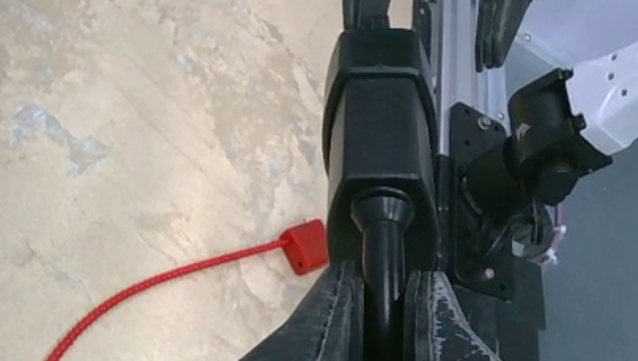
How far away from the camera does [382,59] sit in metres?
0.160

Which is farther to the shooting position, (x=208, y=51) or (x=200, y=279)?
(x=208, y=51)

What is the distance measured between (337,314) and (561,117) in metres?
0.452

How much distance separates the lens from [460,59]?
2.365ft

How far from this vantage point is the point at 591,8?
2.594 ft

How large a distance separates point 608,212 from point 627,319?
131mm

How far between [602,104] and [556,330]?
0.751 feet

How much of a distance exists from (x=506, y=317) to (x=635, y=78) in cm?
23.1

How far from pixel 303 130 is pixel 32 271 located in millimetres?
232

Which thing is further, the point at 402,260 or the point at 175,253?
the point at 175,253

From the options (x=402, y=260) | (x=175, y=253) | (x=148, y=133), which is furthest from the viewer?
(x=148, y=133)

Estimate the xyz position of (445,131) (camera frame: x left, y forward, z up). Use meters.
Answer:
(-0.123, 0.649, 0.047)

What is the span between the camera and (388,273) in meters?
0.128

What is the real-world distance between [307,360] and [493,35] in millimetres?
127

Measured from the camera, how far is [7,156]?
16.80 inches

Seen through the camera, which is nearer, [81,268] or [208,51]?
[81,268]

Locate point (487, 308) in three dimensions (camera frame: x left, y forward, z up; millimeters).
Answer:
(-144, 568, -109)

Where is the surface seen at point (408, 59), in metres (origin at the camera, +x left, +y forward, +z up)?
(-0.022, 0.160, 0.029)

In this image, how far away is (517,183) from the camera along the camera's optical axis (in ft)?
1.864

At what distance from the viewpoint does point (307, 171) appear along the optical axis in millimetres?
543

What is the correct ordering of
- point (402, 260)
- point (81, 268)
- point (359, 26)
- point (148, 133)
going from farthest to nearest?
point (148, 133) > point (81, 268) > point (359, 26) > point (402, 260)

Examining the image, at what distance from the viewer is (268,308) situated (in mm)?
471

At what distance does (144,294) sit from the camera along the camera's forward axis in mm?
432
